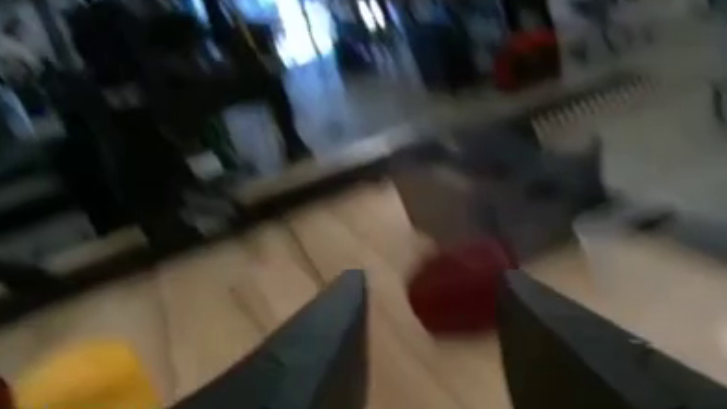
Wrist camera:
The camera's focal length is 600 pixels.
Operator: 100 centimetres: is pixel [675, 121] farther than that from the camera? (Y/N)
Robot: Y
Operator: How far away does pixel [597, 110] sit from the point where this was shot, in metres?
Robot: 3.637 metres or so.
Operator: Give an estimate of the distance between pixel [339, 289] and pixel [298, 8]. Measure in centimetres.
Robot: About 457.2 centimetres apart.
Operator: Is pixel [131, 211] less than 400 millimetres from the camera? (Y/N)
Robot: N
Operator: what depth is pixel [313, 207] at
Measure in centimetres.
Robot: 76.6 centimetres.
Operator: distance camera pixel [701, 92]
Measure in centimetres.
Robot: Approximately 340.4 centimetres.
